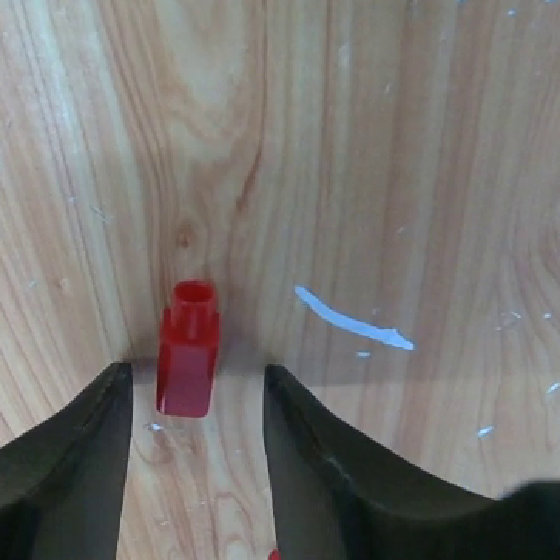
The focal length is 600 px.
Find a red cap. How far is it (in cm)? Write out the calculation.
Location: (192, 323)
Opposite edges: (161, 346), (216, 350)
Apparent size = √((216 − 161)² + (350 − 346)²) = 55 px
Real size ≈ 1.2 cm
Distance = focal length × real size / apparent size = 600 × 1.2 / 55 = 13.1 cm
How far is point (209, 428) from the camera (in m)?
0.164
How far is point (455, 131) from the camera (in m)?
0.110
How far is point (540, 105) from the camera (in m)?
0.106
